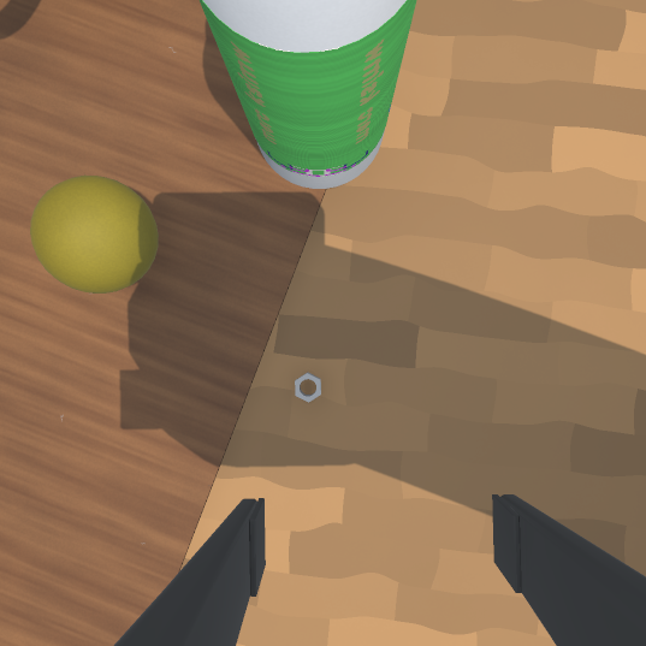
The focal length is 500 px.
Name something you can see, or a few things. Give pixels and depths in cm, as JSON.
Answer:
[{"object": "ball", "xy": [94, 233], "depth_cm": 15.5}, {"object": "nut", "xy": [303, 395], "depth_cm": 18.8}]

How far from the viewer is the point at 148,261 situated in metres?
0.173

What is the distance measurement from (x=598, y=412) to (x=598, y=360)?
2.0 cm

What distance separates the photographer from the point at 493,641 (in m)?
0.189

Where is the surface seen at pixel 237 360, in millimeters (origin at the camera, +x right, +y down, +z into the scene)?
(-33, 14, 191)

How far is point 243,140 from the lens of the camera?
19.3 cm

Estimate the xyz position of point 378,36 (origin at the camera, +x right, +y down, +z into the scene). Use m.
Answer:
(0.011, -0.058, 0.102)

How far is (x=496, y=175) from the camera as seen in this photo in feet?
0.633

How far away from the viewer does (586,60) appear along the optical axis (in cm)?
19.3

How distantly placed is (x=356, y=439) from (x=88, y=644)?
0.128m

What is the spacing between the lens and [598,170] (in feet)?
0.630

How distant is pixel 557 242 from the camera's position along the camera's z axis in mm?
192

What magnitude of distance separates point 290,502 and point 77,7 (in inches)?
8.21

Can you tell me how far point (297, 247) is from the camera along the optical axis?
7.53 inches

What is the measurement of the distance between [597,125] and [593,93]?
1.3cm
